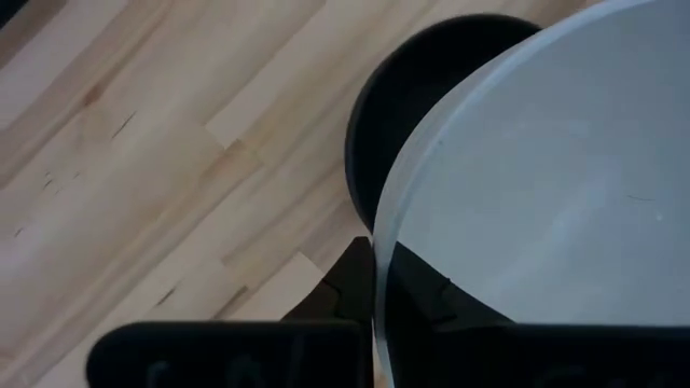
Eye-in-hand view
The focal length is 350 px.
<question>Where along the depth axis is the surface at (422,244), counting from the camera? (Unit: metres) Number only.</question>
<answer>0.121</answer>
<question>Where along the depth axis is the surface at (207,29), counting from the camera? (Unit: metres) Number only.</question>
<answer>0.241</answer>
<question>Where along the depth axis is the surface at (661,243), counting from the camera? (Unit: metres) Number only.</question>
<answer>0.136</answer>
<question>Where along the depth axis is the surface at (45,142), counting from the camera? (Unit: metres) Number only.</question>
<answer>0.238</answer>
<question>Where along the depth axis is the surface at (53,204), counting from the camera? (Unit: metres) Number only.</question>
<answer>0.246</answer>
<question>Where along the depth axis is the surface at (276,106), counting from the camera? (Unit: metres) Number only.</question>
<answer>0.256</answer>
